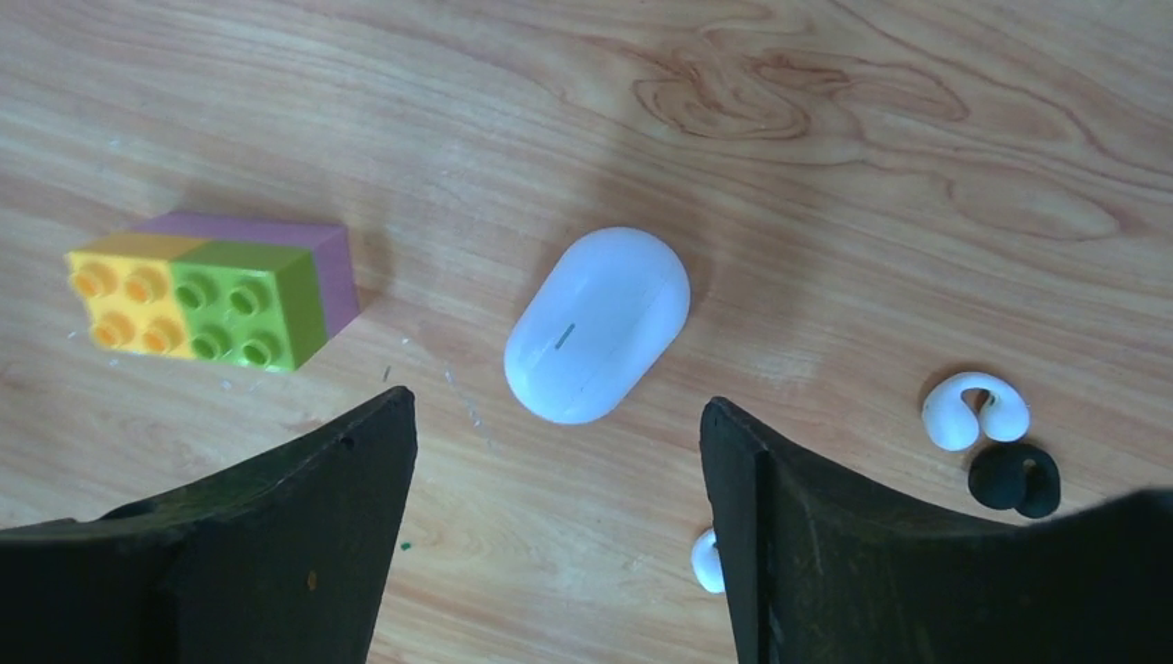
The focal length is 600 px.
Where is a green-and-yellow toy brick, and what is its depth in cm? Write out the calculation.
Location: (246, 282)
Edges: (248, 242), (248, 364)
Span in the image = 364 - 242 = 122 px
Actual span: about 3.5 cm
Distance from the camera = focal length * actual span / span in the image = 600 * 3.5 / 122 = 17.2 cm
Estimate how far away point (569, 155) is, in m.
0.167
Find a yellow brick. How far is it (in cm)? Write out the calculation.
Location: (119, 269)
Edges: (125, 350), (137, 234)
Span in the image = sqrt((137 - 125)^2 + (350 - 234)^2) = 117 px
Actual span: about 3.4 cm
Distance from the camera = focal length * actual span / span in the image = 600 * 3.4 / 117 = 17.4 cm
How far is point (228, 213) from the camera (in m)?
0.194
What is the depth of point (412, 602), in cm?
27.2
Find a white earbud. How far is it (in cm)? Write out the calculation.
Location: (955, 429)
Edges: (968, 373), (979, 433)
Span in the image = sqrt((979 - 968)^2 + (433 - 373)^2) = 61 px
Actual span: about 1.8 cm
Distance from the camera = focal length * actual span / span in the image = 600 * 1.8 / 61 = 17.7 cm
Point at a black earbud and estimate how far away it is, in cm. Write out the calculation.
Location: (1011, 469)
Edges: (1009, 508), (1025, 442)
Span in the image = sqrt((1025 - 1009)^2 + (508 - 442)^2) = 68 px
Actual span: about 2.1 cm
Distance from the camera = focal length * actual span / span in the image = 600 * 2.1 / 68 = 18.5 cm
